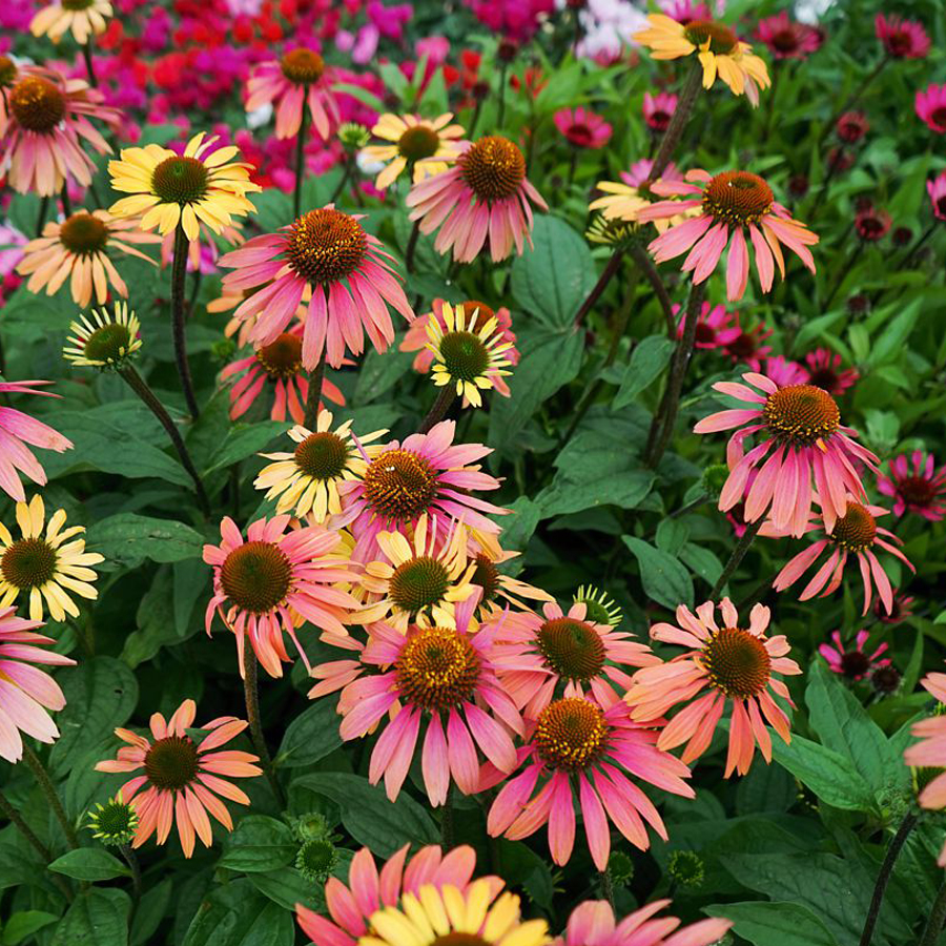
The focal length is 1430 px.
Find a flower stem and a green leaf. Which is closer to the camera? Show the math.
Flower stem: at (180, 319), depth ≈ 69.7 cm
Green leaf: at (373, 813), depth ≈ 59.4 cm
Depths: 59.4 < 69.7
Closer to the camera: green leaf
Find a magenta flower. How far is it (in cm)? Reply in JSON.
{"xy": [329, 282], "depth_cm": 64.5}
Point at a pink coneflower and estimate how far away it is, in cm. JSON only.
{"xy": [427, 699], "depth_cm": 53.1}
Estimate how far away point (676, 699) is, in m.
0.547
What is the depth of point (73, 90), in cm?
85.4
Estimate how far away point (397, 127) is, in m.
0.819
